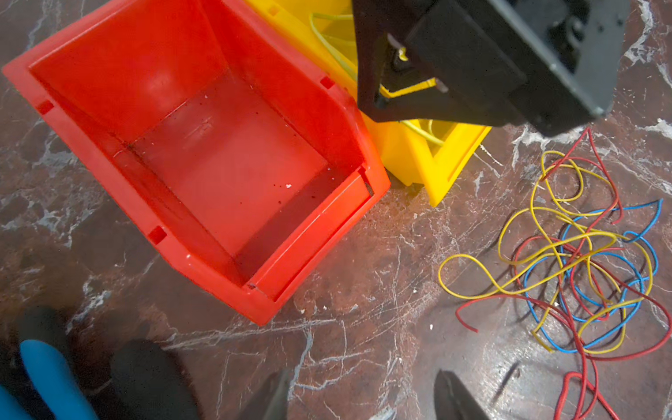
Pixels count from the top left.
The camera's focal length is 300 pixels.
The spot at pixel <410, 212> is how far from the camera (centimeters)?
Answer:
22.9 centimeters
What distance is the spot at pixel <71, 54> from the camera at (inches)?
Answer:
7.1 inches
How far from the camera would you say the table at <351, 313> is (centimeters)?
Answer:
20.8 centimeters
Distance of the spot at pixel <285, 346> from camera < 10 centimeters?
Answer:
no
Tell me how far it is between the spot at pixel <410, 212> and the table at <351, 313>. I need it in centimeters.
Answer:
8.5 centimeters
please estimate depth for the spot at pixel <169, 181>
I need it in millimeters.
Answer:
235 millimeters
